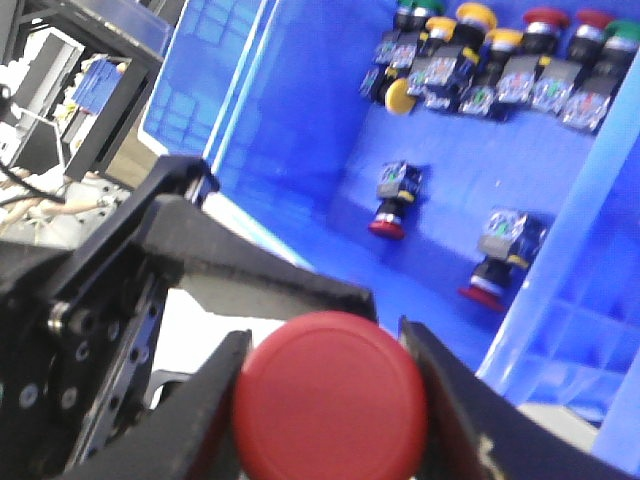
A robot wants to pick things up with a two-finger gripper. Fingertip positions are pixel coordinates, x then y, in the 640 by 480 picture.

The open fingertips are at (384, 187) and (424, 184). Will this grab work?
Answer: Yes

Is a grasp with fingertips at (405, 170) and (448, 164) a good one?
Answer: No

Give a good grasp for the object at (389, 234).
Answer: [[394, 244], [418, 162]]

